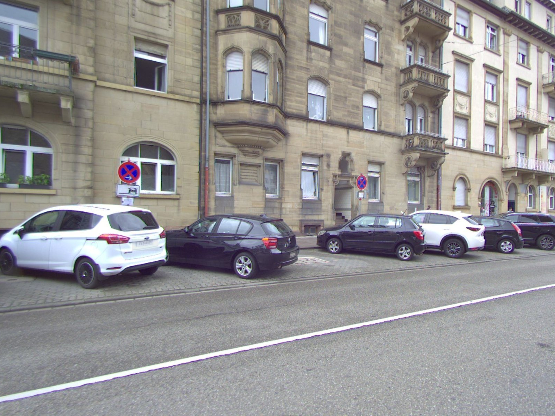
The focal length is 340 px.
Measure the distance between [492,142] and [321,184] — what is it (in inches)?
632

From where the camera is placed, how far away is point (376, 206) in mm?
18602

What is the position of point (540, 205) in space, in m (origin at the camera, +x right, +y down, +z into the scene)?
(21.99, -0.25, 27.51)

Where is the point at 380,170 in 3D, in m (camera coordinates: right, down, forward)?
(5.75, -2.02, 18.86)

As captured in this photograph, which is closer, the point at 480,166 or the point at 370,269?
the point at 370,269

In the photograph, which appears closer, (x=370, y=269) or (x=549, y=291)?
(x=549, y=291)

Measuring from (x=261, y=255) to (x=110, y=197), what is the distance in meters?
7.33

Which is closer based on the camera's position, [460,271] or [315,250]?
[460,271]

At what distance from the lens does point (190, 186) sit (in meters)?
13.7

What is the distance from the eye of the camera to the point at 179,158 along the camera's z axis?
1355cm

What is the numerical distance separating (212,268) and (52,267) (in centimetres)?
333

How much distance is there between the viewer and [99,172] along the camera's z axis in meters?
12.2

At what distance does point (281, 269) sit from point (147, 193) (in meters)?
6.64

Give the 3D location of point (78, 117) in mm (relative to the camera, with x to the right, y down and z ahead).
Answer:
(-6495, -2869, 11537)

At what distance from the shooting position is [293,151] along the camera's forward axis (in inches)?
630

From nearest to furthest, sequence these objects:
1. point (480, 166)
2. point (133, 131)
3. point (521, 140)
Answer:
point (133, 131), point (480, 166), point (521, 140)

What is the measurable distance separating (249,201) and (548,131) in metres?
28.5

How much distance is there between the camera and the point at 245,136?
1403cm

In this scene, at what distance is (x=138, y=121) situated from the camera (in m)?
12.8

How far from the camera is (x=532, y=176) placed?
26836 millimetres

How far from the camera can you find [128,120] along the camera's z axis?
1262 centimetres

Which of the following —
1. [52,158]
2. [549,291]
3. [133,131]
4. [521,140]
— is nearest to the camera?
[549,291]

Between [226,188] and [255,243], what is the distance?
292 inches
